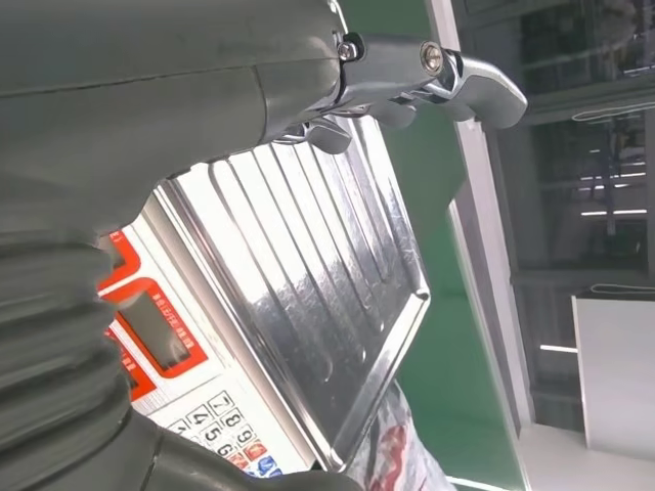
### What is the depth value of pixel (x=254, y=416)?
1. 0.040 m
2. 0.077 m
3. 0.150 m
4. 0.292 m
4

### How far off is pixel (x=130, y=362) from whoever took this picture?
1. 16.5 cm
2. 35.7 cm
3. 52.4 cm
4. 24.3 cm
4

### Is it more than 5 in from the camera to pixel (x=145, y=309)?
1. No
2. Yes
2

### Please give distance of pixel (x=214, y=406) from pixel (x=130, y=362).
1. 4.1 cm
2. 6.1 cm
2

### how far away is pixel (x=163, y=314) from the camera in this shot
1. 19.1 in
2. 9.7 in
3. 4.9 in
2

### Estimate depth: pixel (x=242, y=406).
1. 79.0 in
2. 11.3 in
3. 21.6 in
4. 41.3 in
2

